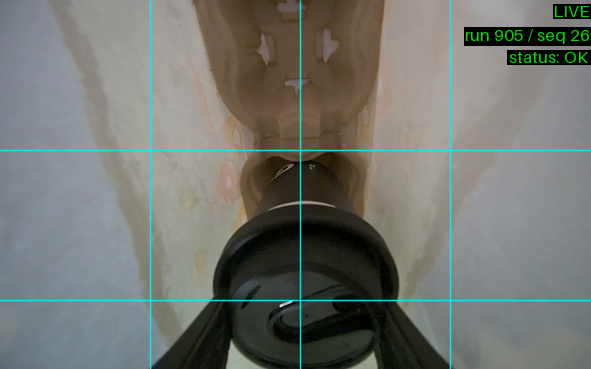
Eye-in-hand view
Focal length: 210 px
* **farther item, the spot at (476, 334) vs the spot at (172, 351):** the spot at (476, 334)
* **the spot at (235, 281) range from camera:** 7.6 centimetres
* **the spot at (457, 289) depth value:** 22.1 centimetres
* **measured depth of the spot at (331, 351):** 8.5 centimetres
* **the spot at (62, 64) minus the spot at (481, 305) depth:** -5.7 centimetres
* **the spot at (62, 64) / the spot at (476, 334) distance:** 45.1 centimetres
